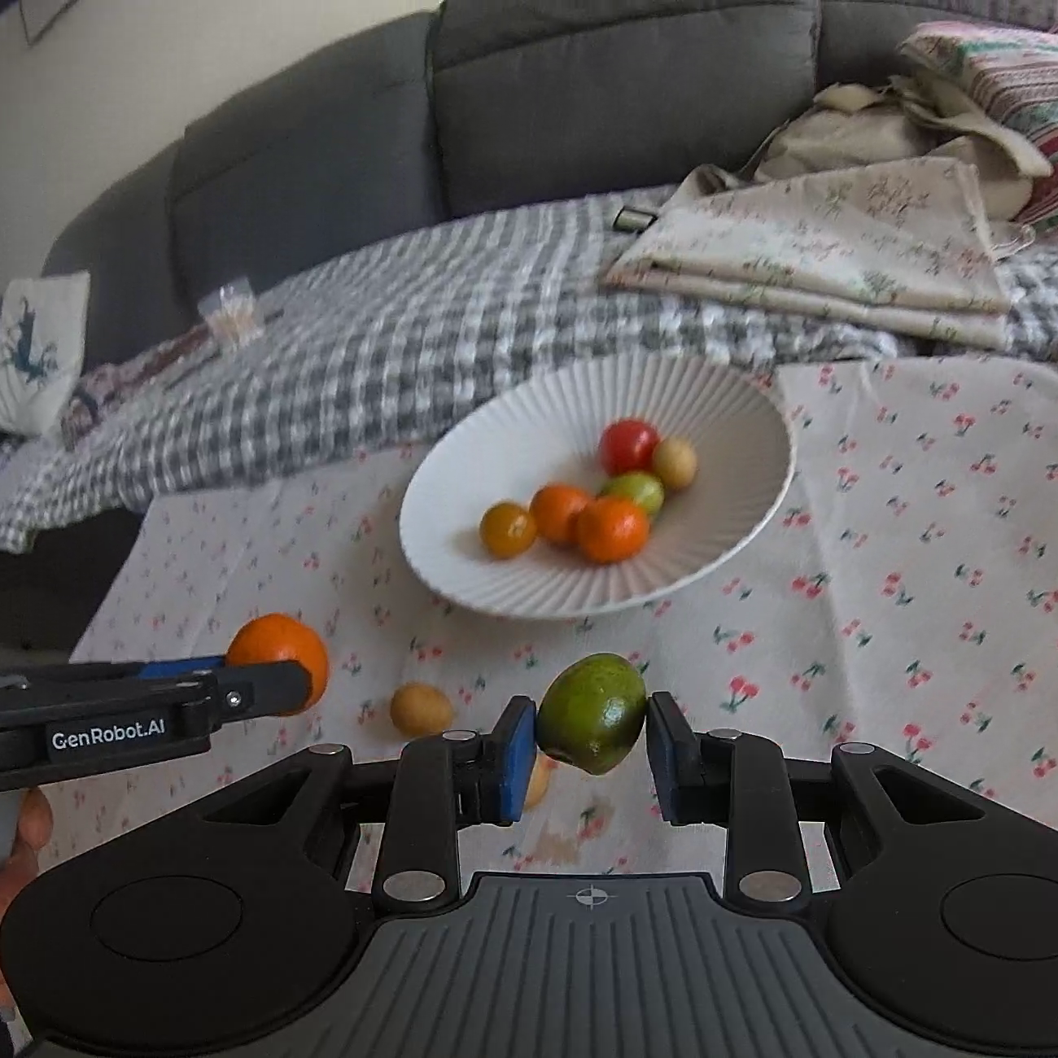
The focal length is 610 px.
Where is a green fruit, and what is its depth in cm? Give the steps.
Location: (635, 487)
Edges: (612, 478), (663, 501)
Size in the image = √((663 - 612)² + (501 - 478)²) = 56 px
Actual size ≈ 3.0 cm
Depth = focal length × actual size / size in the image = 610 × 3.0 / 56 = 32.7 cm
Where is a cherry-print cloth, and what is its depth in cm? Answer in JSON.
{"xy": [974, 589], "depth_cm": 24.6}
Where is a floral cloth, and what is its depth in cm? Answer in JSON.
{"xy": [888, 244], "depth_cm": 41.2}
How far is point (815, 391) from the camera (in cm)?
35.3
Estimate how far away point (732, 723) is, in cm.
23.9
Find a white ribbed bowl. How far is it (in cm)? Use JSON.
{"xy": [535, 435], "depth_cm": 38.4}
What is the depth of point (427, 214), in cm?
82.1
